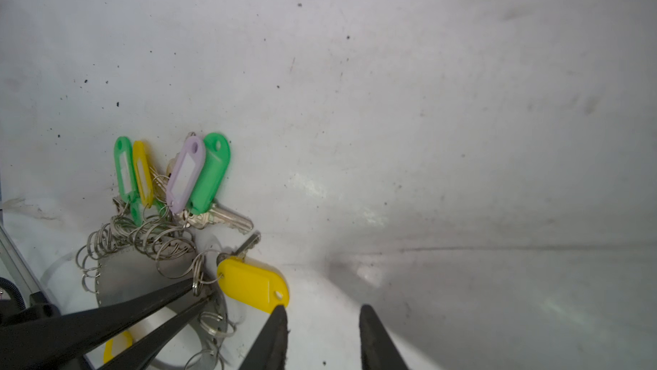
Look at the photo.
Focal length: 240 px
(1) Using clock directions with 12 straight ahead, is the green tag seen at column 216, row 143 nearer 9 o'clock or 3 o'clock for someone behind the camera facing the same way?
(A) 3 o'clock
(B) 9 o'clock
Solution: B
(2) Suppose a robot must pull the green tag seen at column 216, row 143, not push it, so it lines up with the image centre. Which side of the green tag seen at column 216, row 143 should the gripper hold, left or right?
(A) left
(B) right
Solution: B
